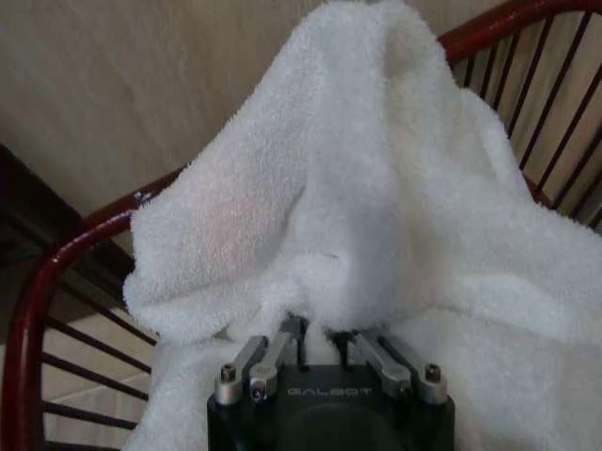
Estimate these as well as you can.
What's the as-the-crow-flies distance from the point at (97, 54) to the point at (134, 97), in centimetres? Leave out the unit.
3.0
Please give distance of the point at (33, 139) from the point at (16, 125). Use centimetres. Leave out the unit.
1.2
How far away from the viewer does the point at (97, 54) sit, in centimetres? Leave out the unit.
21.4
